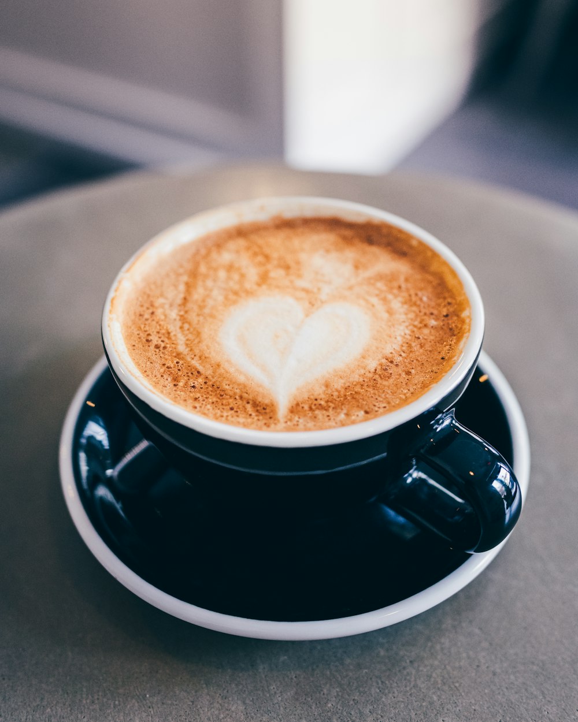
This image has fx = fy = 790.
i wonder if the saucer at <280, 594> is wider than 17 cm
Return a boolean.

false

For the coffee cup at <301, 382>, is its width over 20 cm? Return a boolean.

false

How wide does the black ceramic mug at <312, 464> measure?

around 9.9 cm

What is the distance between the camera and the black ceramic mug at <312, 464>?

around 20.0 cm

